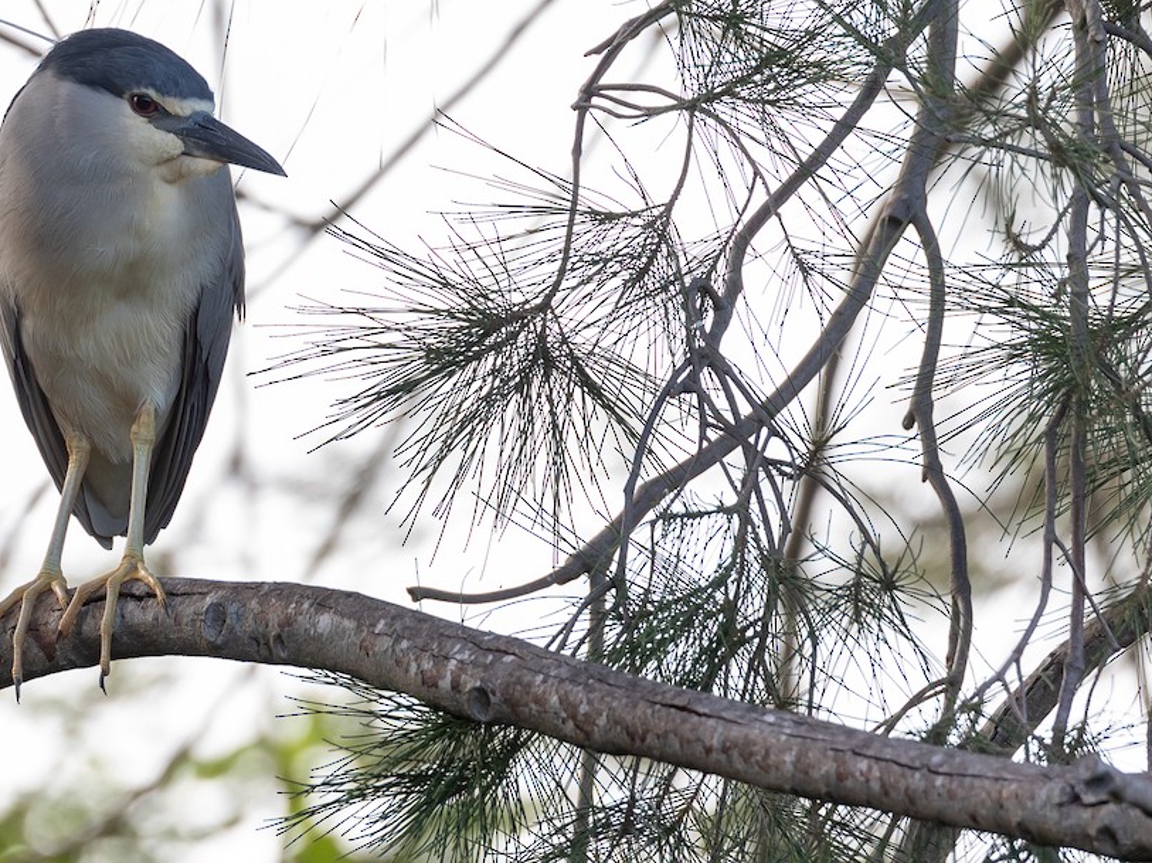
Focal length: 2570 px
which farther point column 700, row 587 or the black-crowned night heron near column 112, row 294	black-crowned night heron near column 112, row 294
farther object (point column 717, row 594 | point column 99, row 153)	point column 99, row 153
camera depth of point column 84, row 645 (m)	1.62
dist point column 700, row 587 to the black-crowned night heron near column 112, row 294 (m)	0.64
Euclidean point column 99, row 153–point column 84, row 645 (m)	0.40
